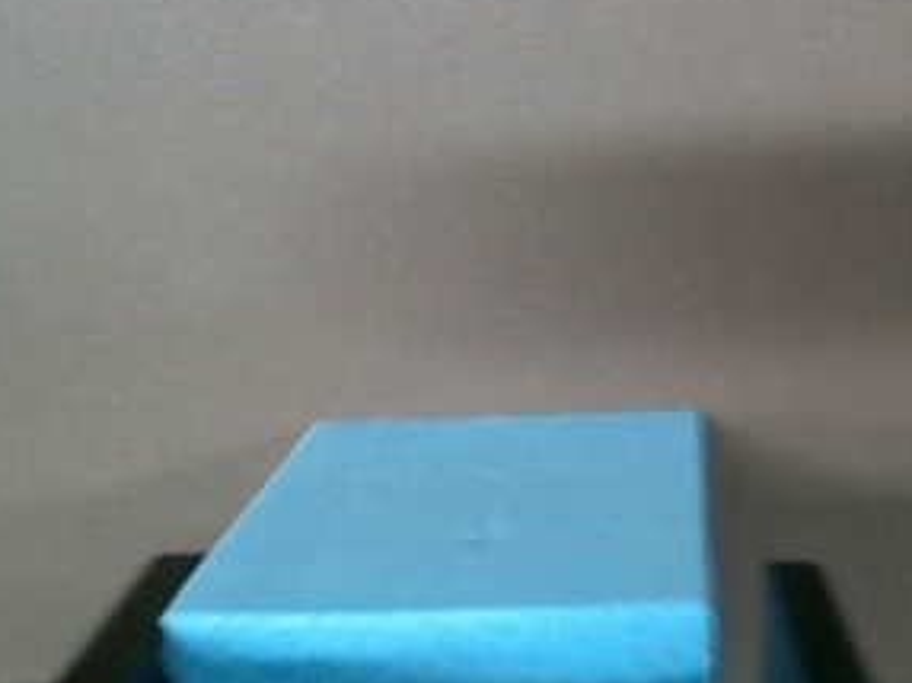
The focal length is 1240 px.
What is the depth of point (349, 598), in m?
0.132
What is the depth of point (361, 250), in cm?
18.5
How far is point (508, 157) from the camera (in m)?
0.181
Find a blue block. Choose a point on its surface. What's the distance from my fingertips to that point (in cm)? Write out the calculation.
Where the fingertips would meet: pixel (497, 611), depth ≈ 16.4 cm
Blue block: pixel (438, 652), depth ≈ 12.8 cm
Forward = object depth - fingertip depth = 12.8 - 16.4 = -3.6 cm
Right of the fingertips ≈ -0.4 cm
Down from the fingertips ≈ -0.9 cm
Total distance = sqrt(forward^2 + right^2 + down^2) = sqrt((-3.6)^2 + (-0.4)^2 + (-0.9)^2) = 3.7 cm
